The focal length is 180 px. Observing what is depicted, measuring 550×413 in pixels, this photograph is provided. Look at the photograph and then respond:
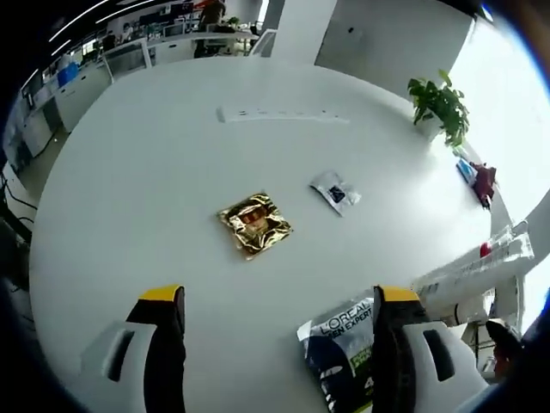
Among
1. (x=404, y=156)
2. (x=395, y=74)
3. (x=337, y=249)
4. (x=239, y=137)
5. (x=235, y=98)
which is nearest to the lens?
(x=337, y=249)

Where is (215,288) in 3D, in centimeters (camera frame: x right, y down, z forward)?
(-6.0, 7.8, 15.2)

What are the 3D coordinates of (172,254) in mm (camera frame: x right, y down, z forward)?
(-109, 49, 159)

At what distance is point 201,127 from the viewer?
0.885ft

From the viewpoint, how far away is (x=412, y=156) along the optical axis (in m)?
0.405

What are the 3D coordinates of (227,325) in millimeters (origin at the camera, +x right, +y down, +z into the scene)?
(-47, 109, 136)

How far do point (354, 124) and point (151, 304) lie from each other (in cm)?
48.9

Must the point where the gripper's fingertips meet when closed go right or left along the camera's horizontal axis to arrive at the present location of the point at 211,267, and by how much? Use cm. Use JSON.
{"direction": "left", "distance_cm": 6.3}

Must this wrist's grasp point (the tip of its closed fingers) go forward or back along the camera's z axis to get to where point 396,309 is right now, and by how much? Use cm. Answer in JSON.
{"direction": "back", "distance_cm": 6.0}

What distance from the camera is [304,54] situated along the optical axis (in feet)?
6.397

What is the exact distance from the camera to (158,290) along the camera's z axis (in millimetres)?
78

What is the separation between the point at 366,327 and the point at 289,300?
0.097 metres

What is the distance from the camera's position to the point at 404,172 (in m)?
0.337

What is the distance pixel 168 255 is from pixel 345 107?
547 millimetres

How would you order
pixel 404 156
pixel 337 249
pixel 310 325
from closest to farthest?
pixel 310 325, pixel 337 249, pixel 404 156

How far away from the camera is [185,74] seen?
41.3cm

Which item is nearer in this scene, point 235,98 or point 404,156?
point 235,98

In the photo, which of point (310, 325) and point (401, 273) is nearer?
point (310, 325)

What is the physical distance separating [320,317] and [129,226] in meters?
0.234

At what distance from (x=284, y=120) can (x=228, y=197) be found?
0.209m

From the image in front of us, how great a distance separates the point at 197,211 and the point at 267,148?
0.144 metres

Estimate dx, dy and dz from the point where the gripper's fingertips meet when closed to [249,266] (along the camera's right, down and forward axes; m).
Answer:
(-0.026, 0.009, 0.048)

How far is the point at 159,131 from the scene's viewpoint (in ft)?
0.818

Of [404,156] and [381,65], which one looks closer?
[404,156]

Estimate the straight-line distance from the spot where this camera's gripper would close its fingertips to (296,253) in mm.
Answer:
69

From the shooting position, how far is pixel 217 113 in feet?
0.989

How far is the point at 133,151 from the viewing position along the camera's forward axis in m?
0.215
